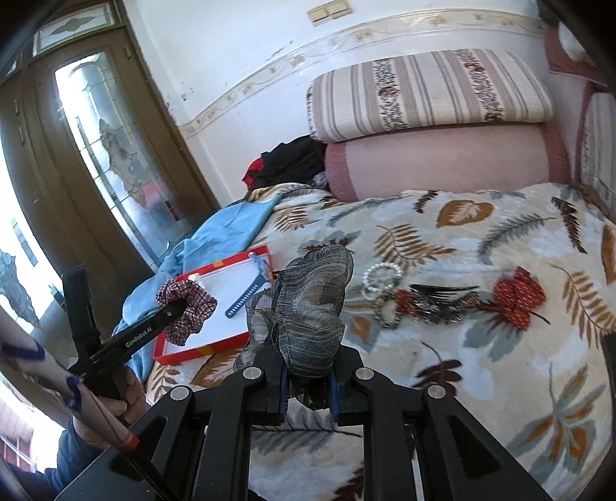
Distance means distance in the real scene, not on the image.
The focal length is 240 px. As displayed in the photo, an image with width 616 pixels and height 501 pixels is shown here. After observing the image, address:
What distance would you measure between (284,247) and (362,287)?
0.27 m

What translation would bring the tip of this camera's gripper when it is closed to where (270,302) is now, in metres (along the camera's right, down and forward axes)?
(-0.022, -0.014, 0.013)

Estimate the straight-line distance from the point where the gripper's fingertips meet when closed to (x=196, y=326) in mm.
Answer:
172

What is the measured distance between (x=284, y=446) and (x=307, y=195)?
0.71m

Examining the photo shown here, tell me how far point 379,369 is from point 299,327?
8.92 inches

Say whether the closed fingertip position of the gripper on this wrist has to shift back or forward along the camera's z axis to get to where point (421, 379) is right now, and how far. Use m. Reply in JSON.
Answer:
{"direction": "forward", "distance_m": 0.098}

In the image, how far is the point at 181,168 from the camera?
1161mm

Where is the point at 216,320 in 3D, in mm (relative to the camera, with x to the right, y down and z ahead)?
(-174, 107, 437)

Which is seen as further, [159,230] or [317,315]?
[159,230]

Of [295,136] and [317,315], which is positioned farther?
[295,136]

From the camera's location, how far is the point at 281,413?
0.208 ft

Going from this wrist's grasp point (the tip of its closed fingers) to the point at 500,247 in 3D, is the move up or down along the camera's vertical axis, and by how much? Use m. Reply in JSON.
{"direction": "up", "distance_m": 0.068}

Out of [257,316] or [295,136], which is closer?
[257,316]

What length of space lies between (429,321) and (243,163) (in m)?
1.23

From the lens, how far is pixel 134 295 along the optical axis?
649 mm

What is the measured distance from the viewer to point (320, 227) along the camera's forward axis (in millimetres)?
604

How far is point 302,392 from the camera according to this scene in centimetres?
9.6

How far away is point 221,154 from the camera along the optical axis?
4.014 ft

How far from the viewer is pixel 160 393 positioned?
34.8cm

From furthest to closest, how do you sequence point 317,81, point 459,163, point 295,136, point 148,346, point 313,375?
point 295,136, point 317,81, point 459,163, point 148,346, point 313,375

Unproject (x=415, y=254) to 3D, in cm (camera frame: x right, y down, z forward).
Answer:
(20.1, -2.0, 39.3)

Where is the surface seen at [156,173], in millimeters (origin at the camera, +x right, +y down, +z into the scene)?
(-806, -504, 1039)

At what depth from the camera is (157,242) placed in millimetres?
1089

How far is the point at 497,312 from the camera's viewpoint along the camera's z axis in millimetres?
239

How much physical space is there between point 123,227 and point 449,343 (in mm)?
1301

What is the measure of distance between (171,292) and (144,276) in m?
1.03

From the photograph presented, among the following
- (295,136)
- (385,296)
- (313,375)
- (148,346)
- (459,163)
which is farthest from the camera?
(295,136)
